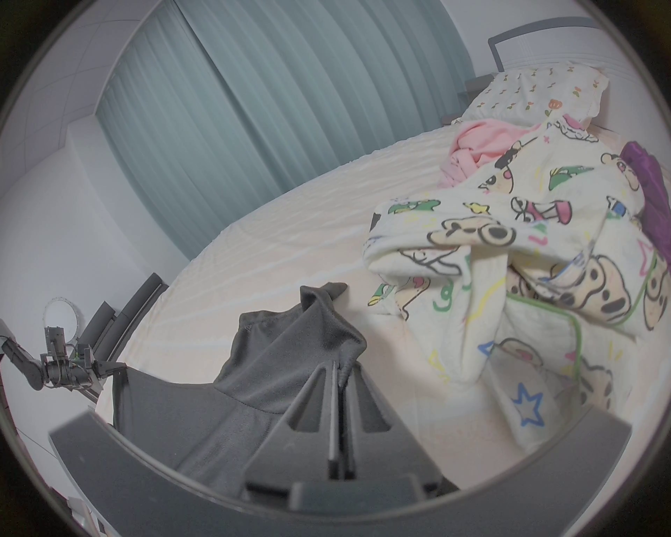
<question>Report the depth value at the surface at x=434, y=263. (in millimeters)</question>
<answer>78 mm.</answer>
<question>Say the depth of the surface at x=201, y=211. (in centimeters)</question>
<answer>151.2 cm.</answer>
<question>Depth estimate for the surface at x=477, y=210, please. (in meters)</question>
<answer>0.110 m.</answer>
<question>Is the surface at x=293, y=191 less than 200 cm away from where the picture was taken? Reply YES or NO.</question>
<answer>YES.</answer>
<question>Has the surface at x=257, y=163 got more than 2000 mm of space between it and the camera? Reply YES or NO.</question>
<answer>NO.</answer>
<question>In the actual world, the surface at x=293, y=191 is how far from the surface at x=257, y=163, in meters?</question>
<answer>0.572 m.</answer>
